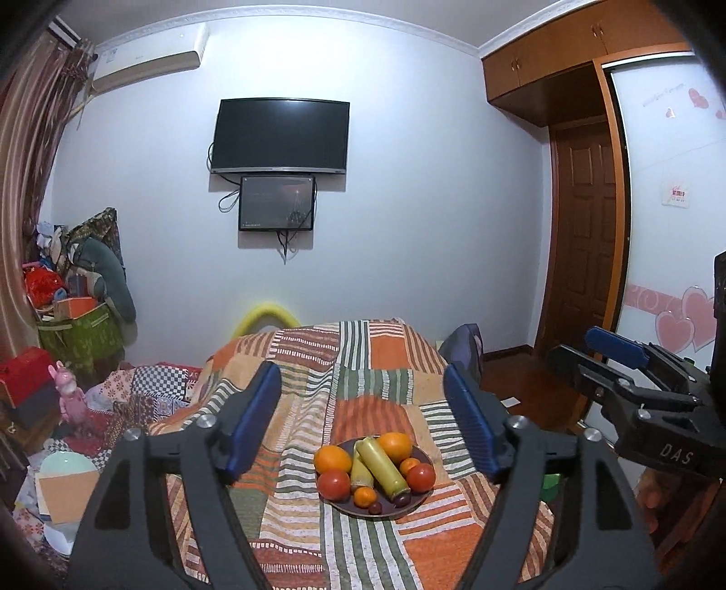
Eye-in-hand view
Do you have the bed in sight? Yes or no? yes
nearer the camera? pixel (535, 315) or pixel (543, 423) pixel (543, 423)
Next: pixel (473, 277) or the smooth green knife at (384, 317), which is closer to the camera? smooth green knife not visible
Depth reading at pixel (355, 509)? 0.32 meters
